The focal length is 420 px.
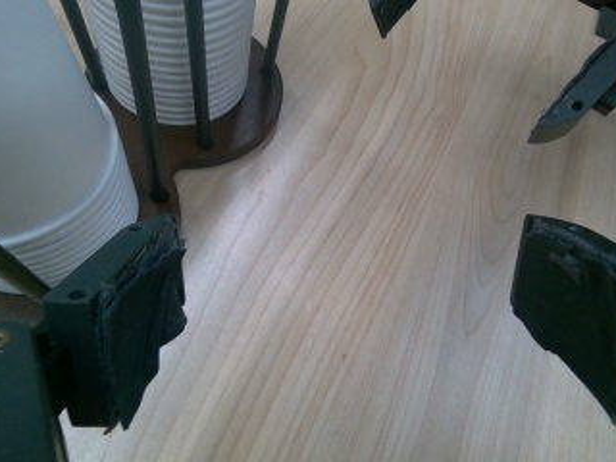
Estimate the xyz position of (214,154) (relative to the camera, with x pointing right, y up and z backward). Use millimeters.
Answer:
(-48, 40, -217)

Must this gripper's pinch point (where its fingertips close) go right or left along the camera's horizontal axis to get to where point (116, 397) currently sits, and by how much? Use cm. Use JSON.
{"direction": "left", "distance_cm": 4.2}

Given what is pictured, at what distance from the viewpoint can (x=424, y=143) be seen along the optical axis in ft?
0.87

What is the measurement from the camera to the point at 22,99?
0.10 metres

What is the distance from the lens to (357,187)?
9.39 inches

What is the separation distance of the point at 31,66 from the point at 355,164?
0.17m

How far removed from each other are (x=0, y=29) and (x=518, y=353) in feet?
0.79

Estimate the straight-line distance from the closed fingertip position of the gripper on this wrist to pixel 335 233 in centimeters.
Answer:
11.0

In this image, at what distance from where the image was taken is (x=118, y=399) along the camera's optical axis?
71 mm

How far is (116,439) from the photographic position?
6.39 inches

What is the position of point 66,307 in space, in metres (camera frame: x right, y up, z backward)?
(-0.037, -0.012, -0.063)

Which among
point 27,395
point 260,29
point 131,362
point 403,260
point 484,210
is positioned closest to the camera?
point 27,395

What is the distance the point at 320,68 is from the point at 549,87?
179 mm

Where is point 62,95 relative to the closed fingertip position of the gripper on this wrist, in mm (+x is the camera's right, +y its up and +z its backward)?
(-78, 46, -3)

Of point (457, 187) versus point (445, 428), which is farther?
point (457, 187)

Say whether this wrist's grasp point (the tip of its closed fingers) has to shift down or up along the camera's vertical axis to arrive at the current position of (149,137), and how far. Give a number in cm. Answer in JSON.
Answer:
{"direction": "up", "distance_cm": 4.3}

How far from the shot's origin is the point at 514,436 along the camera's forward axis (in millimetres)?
195

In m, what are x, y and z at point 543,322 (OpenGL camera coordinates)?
(0.052, -0.020, -0.091)

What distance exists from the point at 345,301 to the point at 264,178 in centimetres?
8.0

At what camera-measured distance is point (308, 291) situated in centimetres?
20.5

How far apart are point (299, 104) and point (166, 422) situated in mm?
187

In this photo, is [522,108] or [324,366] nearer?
[324,366]

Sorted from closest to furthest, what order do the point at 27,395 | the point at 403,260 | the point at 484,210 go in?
the point at 27,395 < the point at 403,260 < the point at 484,210

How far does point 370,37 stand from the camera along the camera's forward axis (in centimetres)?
29.9

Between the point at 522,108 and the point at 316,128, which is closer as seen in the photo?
the point at 316,128

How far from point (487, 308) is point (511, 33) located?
242 mm

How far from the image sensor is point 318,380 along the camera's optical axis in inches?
7.39
